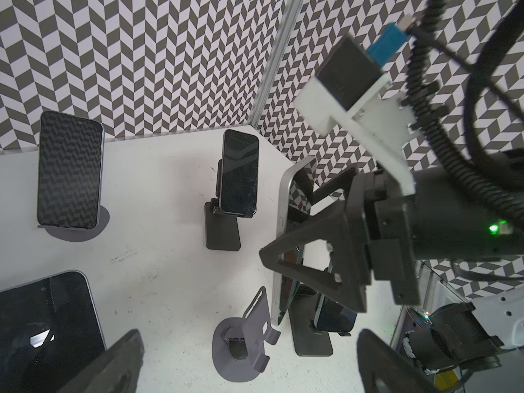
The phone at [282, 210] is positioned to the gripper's right.
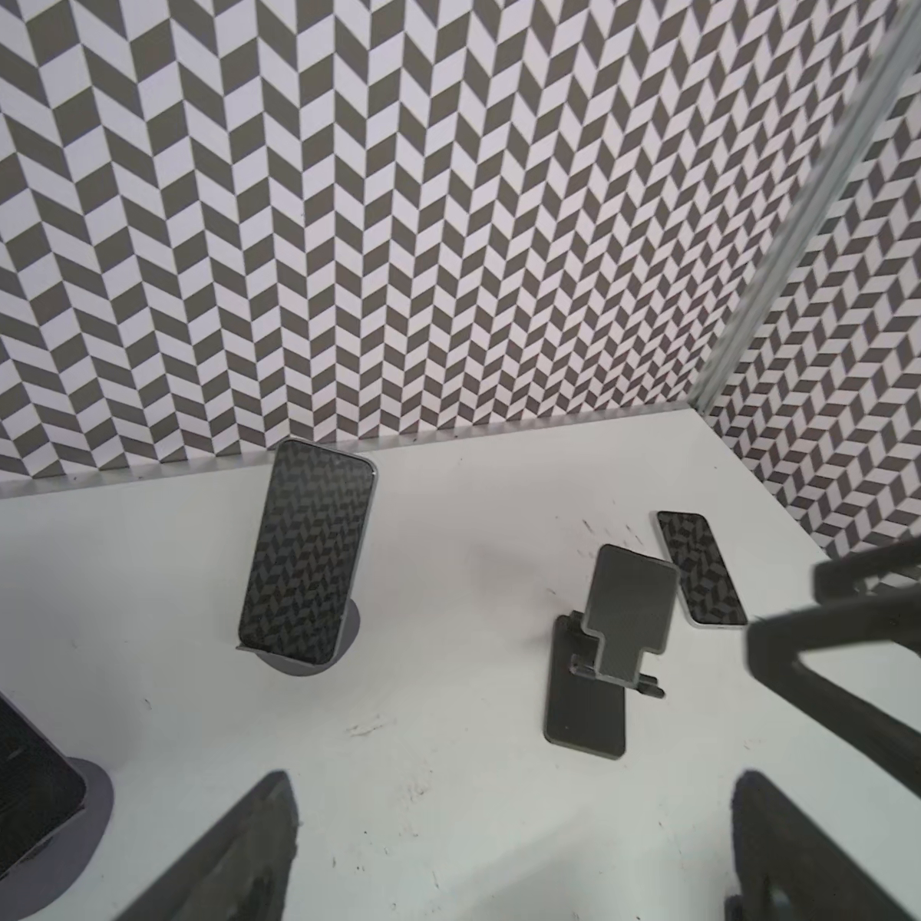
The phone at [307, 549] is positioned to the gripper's left.
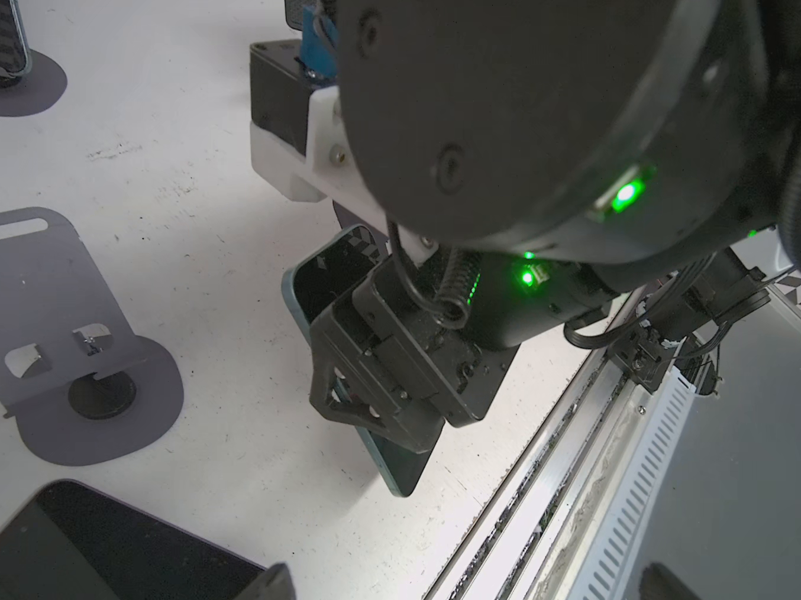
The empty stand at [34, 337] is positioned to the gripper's left.
